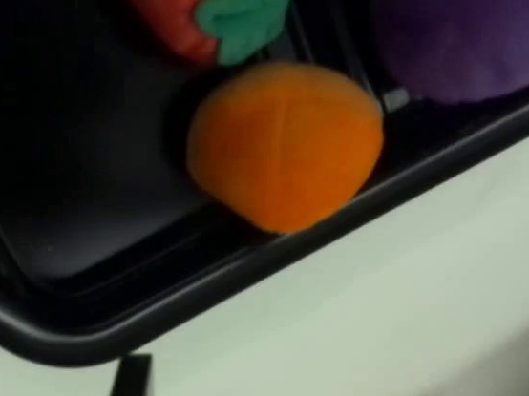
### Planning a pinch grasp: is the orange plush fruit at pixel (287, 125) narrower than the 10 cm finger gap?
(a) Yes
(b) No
a

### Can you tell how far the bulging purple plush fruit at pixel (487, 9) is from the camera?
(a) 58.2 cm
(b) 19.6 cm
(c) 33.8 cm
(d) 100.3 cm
b

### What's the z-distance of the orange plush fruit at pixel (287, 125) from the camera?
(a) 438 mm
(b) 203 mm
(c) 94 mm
b

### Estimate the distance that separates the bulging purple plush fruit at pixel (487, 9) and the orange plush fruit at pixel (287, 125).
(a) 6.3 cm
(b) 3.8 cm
a

